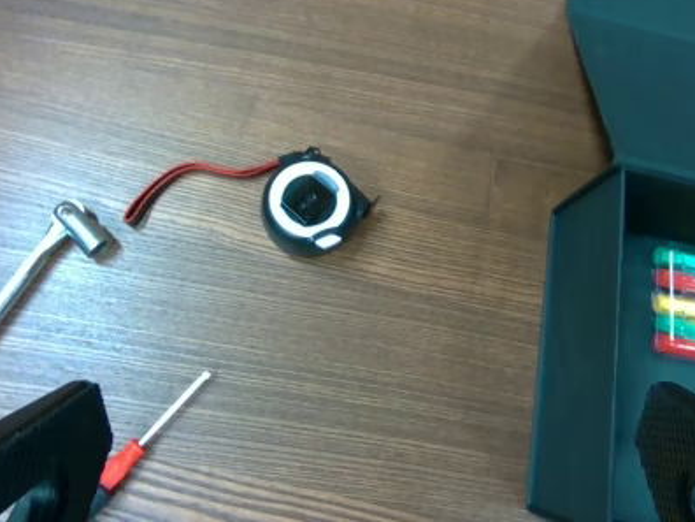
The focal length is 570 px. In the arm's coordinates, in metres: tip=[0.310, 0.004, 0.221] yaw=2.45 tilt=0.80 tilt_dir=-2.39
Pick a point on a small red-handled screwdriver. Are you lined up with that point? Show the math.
Small red-handled screwdriver: at (137, 450)
Going straight down, the gripper lands at: (321, 408)
Error right in the image ~ -0.094 m
Error up in the image ~ -0.022 m
Image right, in the arm's axes = (cos(yaw), sin(yaw)) = (cos(2.45), sin(2.45)) = (-0.770, 0.638)
Image up, in the arm's axes = (-sin(yaw), cos(yaw)) = (-0.638, -0.770)
Move = error right * image right + error up * image up = -0.094 * (-0.770, 0.638) + (-0.022) * (-0.638, -0.770) = (0.086, -0.043) m
New position = tip + move = (0.310, 0.004) + (0.086, -0.043) = (0.396, -0.039) m
Length of the move = sqrt(0.086**2 + (-0.043)**2) = 0.096 m
Lined up (within 0.02 m)? 0.096 >= 0.02, so no
